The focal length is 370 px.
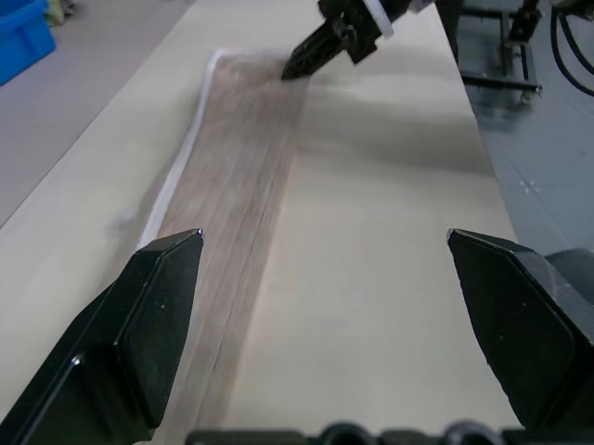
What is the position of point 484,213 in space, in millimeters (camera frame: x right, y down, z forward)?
(138, -8, 267)

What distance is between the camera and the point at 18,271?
0.246 meters

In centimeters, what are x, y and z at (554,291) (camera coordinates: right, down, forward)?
(4.7, 1.2, 6.6)

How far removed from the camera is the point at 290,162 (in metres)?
0.303

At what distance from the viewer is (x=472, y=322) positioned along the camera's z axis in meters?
0.090

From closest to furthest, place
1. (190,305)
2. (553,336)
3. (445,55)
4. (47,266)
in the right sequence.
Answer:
(553,336) < (190,305) < (47,266) < (445,55)

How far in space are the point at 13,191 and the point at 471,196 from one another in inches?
14.59

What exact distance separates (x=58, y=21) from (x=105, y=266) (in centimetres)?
48.9

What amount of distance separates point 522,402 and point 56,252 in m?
0.281

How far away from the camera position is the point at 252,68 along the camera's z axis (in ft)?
1.335

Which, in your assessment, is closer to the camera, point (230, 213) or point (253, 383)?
point (253, 383)

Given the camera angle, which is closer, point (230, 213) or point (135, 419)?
point (135, 419)

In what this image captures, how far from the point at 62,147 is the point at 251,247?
226 mm

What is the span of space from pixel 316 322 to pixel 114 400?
0.527ft

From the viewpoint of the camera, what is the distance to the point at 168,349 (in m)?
0.075

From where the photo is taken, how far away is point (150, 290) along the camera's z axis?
68 mm

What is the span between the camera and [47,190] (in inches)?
11.80

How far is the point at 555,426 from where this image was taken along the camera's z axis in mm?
64

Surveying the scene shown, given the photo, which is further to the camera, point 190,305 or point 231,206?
point 231,206

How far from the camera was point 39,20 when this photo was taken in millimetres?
450

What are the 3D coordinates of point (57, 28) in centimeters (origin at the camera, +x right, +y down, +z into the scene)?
(-35.5, -29.2, 54.0)

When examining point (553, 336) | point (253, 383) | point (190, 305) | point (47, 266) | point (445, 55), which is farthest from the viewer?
point (445, 55)

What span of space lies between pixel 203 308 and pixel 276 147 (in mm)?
155
